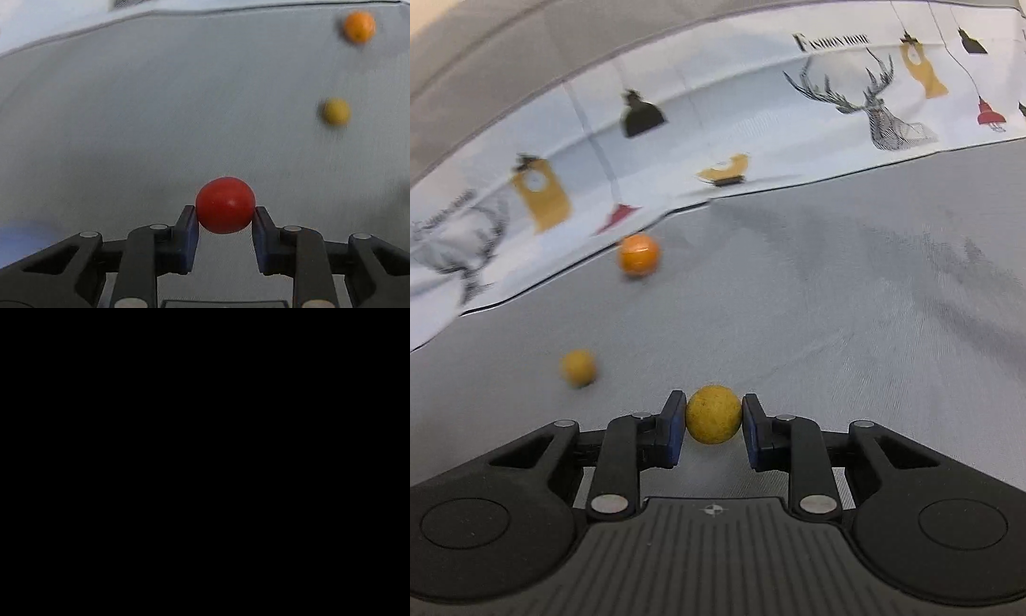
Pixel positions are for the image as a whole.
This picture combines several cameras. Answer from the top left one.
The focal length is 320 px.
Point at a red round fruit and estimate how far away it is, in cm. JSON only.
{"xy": [225, 204], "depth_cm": 13.3}
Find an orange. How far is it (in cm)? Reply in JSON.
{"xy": [360, 26], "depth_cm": 31.6}
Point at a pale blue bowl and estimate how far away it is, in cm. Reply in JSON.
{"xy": [0, 253], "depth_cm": 21.9}
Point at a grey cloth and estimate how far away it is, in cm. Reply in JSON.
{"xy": [107, 129], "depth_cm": 28.6}
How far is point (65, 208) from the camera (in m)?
0.255
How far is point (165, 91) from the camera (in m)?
0.303
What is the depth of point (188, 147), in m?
0.282
